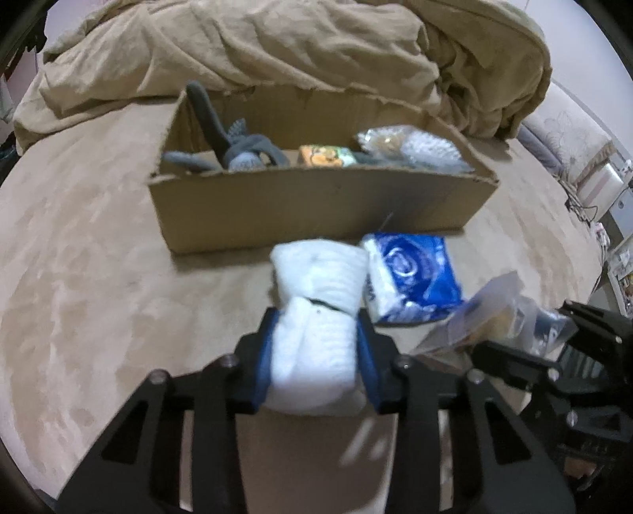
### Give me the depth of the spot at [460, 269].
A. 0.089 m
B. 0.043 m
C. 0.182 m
C.

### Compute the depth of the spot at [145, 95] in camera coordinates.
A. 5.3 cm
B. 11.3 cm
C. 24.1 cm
C.

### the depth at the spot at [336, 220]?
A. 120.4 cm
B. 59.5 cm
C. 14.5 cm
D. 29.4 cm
C.

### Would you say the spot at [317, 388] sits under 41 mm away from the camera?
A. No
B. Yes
A.

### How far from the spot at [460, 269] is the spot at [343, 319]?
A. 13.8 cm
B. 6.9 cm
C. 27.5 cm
A.

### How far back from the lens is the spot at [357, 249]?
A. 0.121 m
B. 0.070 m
A.

